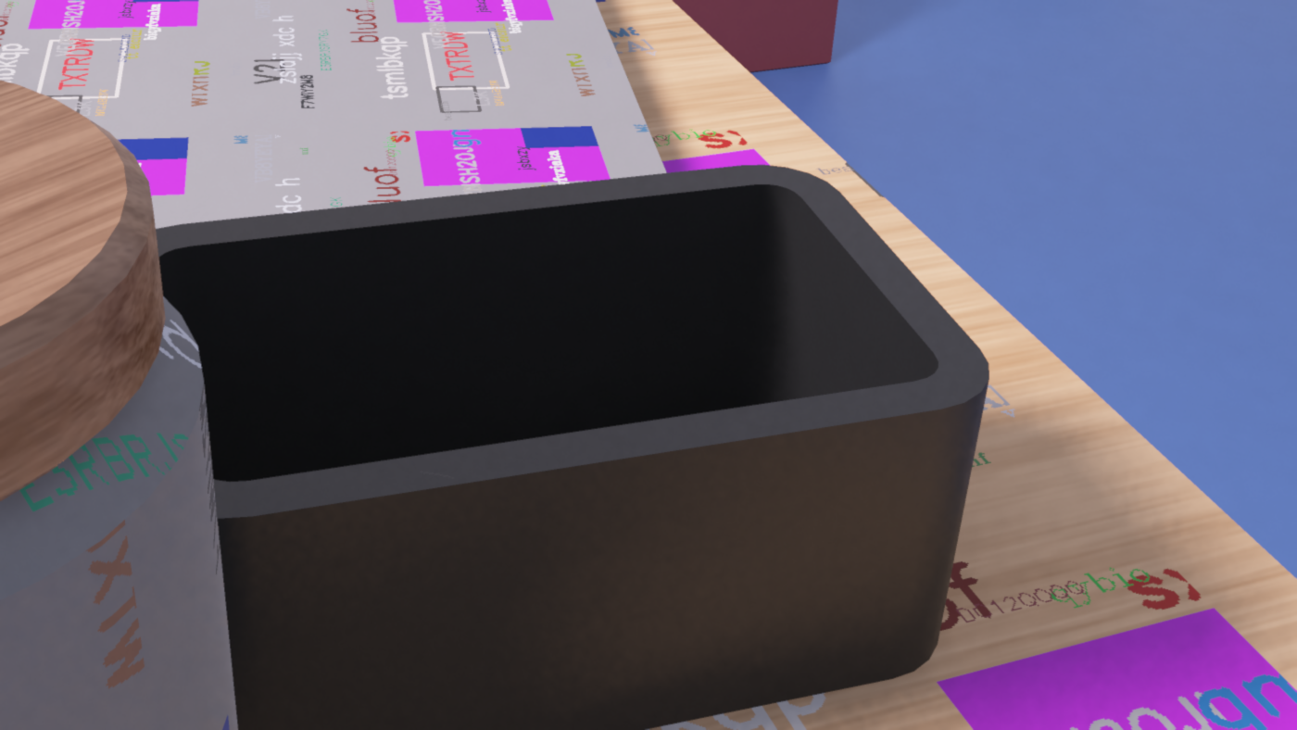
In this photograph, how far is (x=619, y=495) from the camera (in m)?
0.25

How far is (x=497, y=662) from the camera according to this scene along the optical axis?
26.2 centimetres

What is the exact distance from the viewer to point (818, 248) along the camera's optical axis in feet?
1.03

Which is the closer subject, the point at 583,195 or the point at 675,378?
the point at 583,195

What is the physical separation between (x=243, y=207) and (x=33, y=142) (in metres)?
0.24

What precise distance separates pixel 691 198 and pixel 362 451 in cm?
7.6

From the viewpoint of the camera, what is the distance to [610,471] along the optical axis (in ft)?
0.82

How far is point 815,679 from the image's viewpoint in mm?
287

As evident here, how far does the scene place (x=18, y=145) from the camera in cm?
15.7

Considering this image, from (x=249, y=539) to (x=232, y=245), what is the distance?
75 mm

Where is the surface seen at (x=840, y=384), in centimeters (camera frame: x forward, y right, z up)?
(31.2, 3.4, -0.4)

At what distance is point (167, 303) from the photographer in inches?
6.82

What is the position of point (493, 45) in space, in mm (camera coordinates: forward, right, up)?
(478, -42, 87)

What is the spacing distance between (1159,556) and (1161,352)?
67.72 inches

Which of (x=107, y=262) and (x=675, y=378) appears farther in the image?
(x=675, y=378)

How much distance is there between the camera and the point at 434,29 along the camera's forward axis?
1.592ft

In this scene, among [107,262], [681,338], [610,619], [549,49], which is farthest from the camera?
[549,49]
